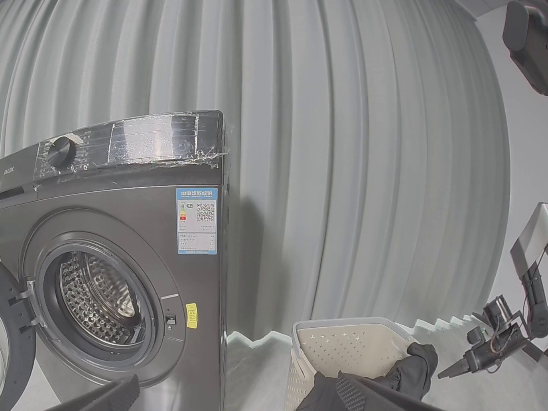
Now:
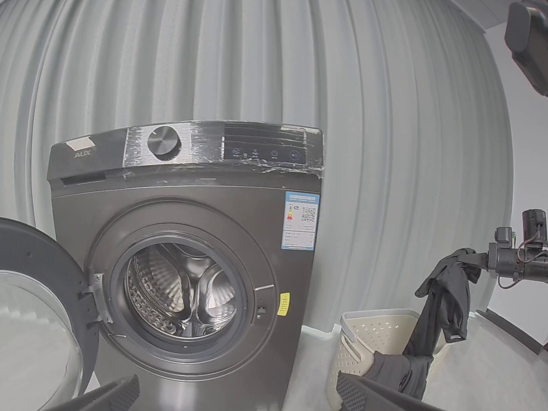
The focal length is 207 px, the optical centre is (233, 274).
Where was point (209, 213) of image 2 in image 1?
[106, 219]
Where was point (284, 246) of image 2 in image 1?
[181, 250]
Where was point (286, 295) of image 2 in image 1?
[193, 305]
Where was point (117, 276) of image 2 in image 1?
[42, 283]
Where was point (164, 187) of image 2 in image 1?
[65, 196]
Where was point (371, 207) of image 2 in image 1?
[343, 203]
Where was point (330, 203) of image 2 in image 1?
[295, 201]
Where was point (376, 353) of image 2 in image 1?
[317, 376]
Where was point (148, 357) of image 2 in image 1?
[81, 362]
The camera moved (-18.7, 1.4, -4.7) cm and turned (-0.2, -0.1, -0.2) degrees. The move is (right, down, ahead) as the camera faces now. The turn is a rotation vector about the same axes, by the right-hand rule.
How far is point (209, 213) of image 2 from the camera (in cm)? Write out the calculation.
In image 1: (106, 219)
Lens distortion: too large to triangulate
Depth by eye ≈ 38.4 cm
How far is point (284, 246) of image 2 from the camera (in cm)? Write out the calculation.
In image 1: (181, 250)
Lens distortion: small
Without the rotation = (181, 250) rotated by (0.2, 0.1, 0.2) degrees = (181, 249)
Parallax in x = 181 - 284 = -103 px
Pixels from centre = 181 - 233 = -52 px
Depth = (focal length * move right - pixels from centre * move ahead) / parallax = (207 * (-18.7) - (-52) * (-4.7)) / (-103) = (-3870.9 - 244.4) / (-103) = -4115.3 / (-103) = 40.0 cm
